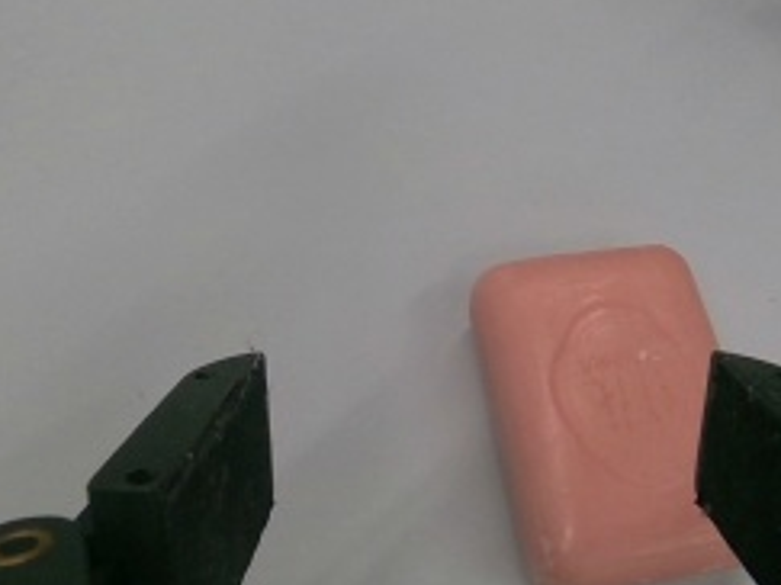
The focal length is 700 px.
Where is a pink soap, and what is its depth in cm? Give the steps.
Location: (592, 332)
Endpoints: (580, 254), (639, 583)
Apparent span = √((639 - 580)² + (583 - 254)²) = 334 px
Physical span ≈ 7.6 cm
Depth = focal length · physical span / apparent span = 700 · 7.6 / 334 = 15.9 cm
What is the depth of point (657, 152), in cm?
21.3
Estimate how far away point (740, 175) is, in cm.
21.0
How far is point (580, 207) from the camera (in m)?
0.205
